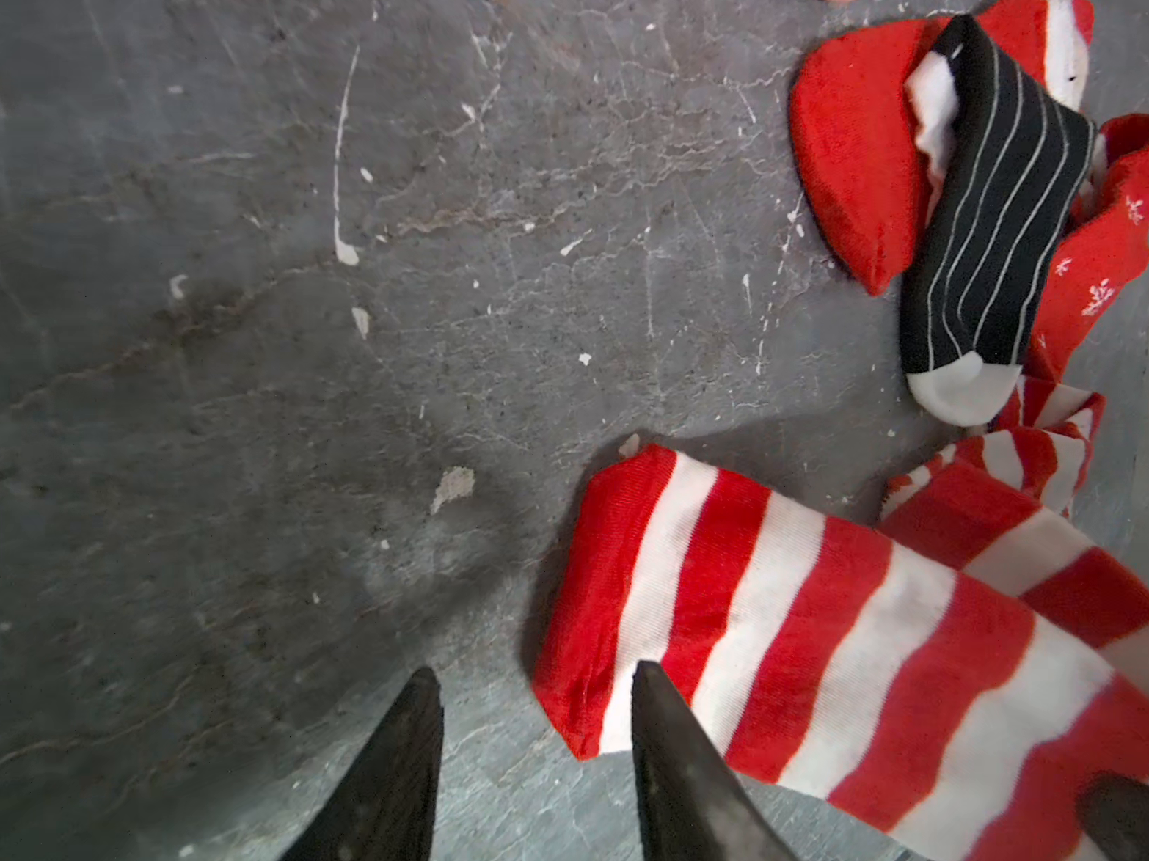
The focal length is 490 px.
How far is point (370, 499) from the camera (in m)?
0.10
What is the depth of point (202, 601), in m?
0.09
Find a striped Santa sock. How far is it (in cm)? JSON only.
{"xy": [877, 686], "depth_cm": 13.2}
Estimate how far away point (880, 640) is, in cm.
13.2
